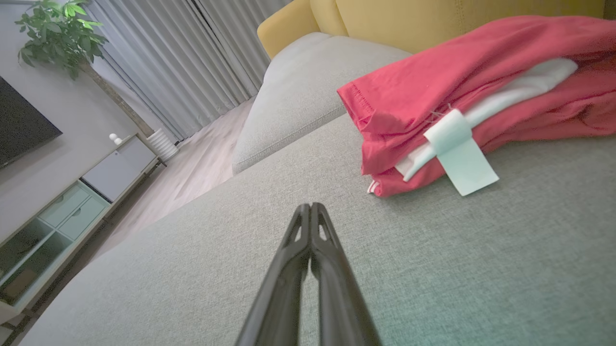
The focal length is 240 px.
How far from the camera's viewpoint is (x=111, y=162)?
223.0 centimetres

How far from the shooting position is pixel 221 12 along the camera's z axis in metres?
2.939

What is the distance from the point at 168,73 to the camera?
10.803 feet

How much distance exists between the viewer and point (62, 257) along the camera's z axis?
1.634m

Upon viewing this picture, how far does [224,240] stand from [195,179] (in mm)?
1808

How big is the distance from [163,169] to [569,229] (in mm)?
3360

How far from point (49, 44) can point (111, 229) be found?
79.98 inches

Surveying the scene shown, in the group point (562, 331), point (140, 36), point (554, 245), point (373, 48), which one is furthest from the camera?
point (140, 36)

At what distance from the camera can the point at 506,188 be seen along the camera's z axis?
0.495ft

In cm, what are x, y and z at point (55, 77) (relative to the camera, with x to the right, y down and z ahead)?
(-268.8, -121.9, 234.9)

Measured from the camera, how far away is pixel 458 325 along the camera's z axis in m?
0.115

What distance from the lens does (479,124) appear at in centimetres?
15.7

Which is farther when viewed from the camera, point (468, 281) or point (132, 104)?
point (132, 104)

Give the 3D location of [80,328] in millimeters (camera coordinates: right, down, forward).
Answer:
(-296, 178, 290)

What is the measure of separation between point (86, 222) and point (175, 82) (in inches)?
94.30

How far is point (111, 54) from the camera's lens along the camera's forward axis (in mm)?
3081

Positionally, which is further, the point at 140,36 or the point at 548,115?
the point at 140,36

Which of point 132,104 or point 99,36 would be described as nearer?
point 99,36

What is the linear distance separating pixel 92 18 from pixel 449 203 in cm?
449.3

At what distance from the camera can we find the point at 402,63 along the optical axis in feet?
0.679

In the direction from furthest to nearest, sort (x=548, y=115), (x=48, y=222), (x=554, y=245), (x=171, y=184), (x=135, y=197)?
(x=135, y=197) → (x=171, y=184) → (x=48, y=222) → (x=548, y=115) → (x=554, y=245)

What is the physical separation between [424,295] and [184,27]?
398.2cm

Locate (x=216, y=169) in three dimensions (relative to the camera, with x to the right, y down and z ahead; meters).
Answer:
(-0.700, -0.171, 1.789)
